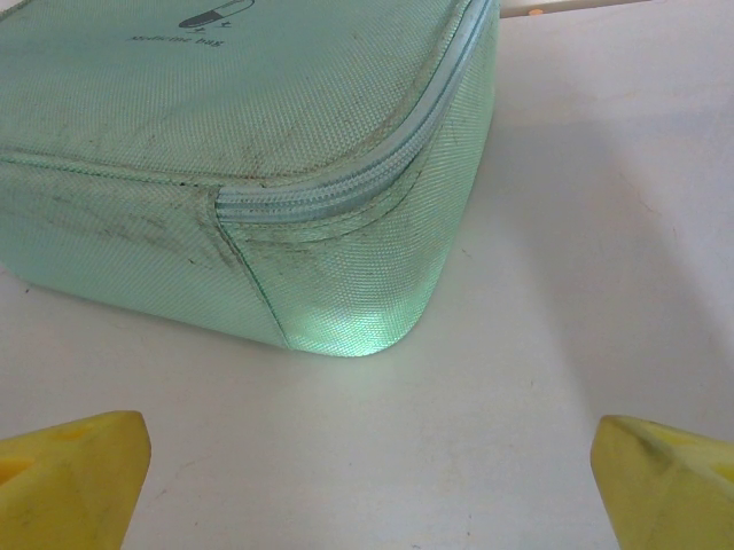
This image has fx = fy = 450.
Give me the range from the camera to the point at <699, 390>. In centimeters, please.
15.7
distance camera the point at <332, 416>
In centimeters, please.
17.0
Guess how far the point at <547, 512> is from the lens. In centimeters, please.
14.1
